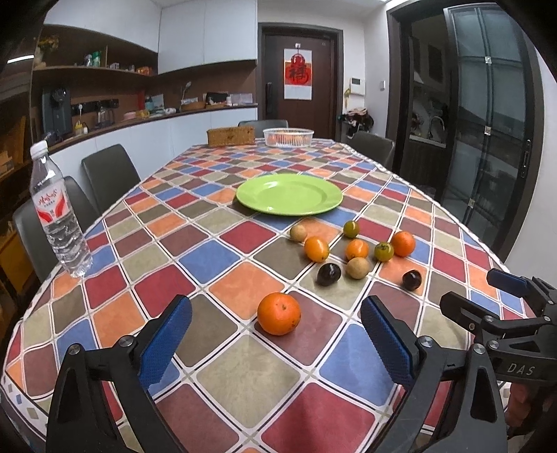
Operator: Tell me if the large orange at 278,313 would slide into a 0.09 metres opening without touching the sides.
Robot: yep
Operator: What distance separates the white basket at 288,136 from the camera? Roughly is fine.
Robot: 94 centimetres.
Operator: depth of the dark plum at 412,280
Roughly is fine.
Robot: It's roughly 22 centimetres from the lens.
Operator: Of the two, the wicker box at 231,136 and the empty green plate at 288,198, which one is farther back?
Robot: Farther: the wicker box
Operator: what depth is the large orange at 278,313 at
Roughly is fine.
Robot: It's about 18 centimetres away.
